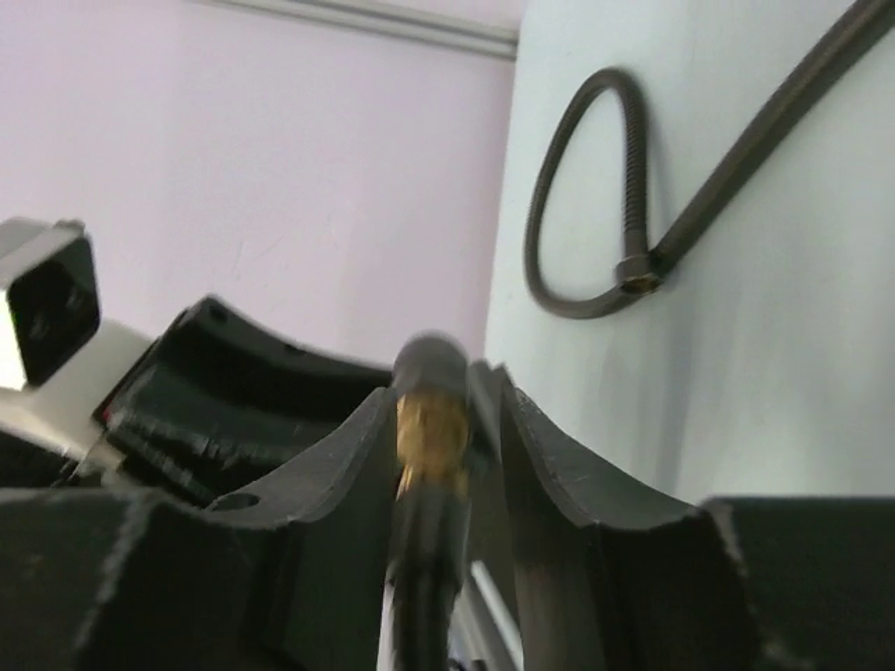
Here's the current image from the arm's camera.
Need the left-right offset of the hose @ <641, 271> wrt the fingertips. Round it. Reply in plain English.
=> Probably 4 inches to the right.
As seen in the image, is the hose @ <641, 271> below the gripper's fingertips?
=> No.
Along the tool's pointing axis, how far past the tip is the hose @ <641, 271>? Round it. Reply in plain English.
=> It's 5 inches.
